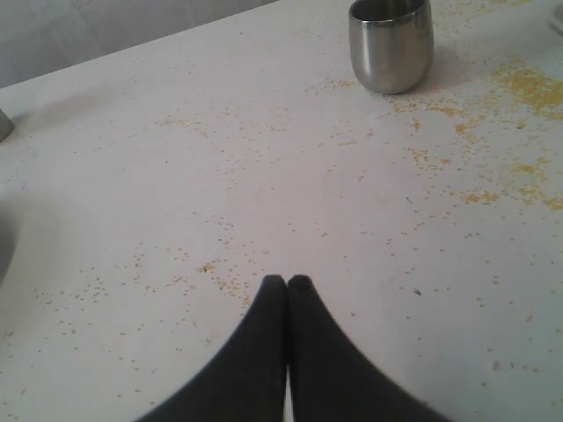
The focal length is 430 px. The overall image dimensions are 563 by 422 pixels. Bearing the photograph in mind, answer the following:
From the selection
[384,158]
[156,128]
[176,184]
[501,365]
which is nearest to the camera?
[501,365]

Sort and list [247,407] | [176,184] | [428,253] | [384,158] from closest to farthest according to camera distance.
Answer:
[247,407] < [428,253] < [384,158] < [176,184]

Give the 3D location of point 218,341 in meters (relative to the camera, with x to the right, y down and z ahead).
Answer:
(-0.037, 0.090, 0.261)

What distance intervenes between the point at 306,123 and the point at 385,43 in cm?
9.8

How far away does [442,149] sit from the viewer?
1.109ft

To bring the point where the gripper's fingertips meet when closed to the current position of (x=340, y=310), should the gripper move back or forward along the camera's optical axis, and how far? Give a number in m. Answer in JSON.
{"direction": "forward", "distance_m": 0.137}

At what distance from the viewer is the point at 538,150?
1.026 feet

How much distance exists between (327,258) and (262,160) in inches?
5.17

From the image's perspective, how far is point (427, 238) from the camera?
0.921 feet

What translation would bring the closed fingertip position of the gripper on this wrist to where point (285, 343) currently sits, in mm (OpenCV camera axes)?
(-1, 0, -29)

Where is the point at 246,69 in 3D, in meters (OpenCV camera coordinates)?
(-0.041, -0.149, 0.526)

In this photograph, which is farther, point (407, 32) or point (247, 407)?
point (407, 32)

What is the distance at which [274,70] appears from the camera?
504 mm

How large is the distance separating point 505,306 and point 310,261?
0.379 ft

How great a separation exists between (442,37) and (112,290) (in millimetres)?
401

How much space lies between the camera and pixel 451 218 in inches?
11.35

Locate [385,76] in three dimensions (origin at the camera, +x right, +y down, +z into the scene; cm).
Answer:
(9.3, -10.2, 38.2)

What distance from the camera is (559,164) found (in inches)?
11.78

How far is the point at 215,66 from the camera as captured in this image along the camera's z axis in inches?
21.87

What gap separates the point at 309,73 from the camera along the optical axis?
47.9cm

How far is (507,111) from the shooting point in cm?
35.1

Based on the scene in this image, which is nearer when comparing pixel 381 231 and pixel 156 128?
pixel 381 231

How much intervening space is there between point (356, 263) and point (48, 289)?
0.231m

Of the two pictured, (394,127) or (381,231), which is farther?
(394,127)

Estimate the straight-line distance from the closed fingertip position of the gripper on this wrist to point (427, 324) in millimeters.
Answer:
148

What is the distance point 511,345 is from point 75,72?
0.668m

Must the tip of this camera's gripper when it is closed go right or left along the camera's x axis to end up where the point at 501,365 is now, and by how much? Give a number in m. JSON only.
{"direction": "right", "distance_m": 0.107}
